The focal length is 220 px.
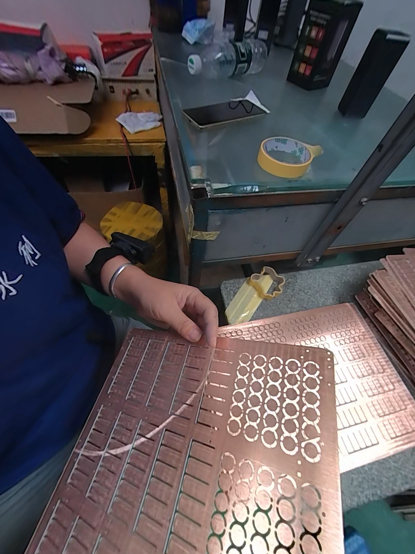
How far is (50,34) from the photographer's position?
2.264ft

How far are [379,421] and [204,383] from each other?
1.129ft

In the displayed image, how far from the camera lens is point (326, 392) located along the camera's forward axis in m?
0.17

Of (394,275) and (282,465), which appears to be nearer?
(282,465)

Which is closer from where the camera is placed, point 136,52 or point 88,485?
point 88,485

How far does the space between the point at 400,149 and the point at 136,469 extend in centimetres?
47.9

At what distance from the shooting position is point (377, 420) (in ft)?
1.18

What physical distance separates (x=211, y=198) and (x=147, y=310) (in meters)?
0.19

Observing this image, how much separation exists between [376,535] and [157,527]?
93.9cm

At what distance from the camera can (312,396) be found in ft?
0.57

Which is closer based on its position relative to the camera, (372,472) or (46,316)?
(46,316)

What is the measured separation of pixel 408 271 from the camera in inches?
17.35

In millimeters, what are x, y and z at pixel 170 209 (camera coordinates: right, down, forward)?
(-167, -303, 976)

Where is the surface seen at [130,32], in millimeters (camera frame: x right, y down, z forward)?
(-260, -822, 734)

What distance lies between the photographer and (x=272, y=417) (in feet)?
0.58

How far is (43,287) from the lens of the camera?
9.20 inches

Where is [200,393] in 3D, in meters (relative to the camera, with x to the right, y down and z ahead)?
(-0.007, 0.112, 0.211)

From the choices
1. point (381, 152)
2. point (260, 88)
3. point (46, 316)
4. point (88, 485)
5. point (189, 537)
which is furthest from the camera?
point (260, 88)

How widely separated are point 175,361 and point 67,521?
0.520 ft

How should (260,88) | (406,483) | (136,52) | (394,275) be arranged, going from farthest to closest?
(136,52) > (260,88) > (394,275) > (406,483)

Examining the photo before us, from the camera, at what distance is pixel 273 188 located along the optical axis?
335 millimetres

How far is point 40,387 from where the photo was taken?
0.846ft

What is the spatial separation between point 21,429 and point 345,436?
448 millimetres
